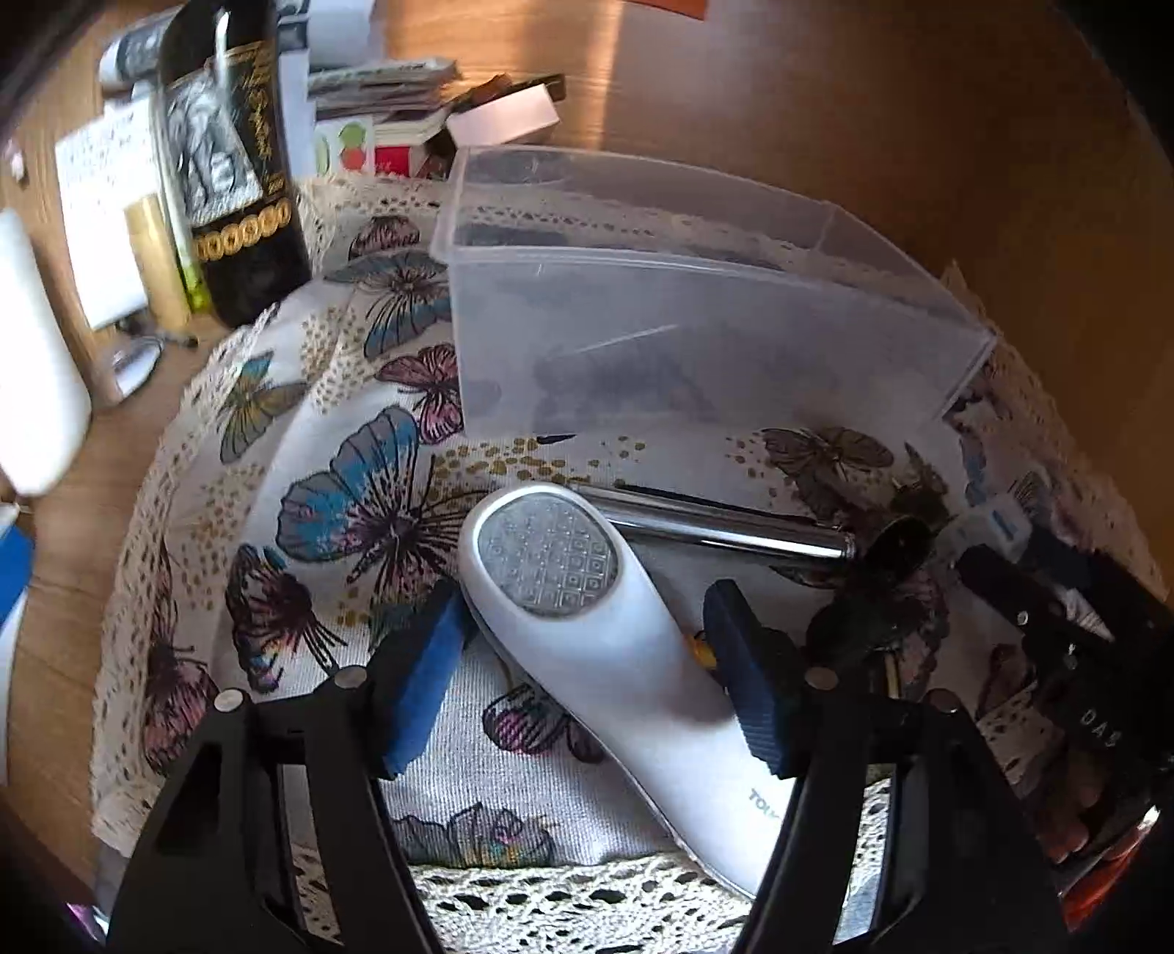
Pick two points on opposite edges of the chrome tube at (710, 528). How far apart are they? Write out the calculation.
Real size ≈ 1.4 cm
Endpoints: (708, 547), (715, 502)
Size in pixels = sqrt((715 - 708)^2 + (547 - 502)^2) = 46 px
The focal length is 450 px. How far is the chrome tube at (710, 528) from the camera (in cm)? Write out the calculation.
Distance = focal length * real size / size in pixels = 450 * 1.4 / 46 = 13.7 cm
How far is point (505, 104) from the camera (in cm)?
21.8
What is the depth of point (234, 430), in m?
0.14
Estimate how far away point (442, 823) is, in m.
0.08
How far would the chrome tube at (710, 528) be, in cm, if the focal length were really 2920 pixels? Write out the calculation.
Distance = focal length * real size / size in pixels = 2920 * 1.4 / 46 = 88.9 cm
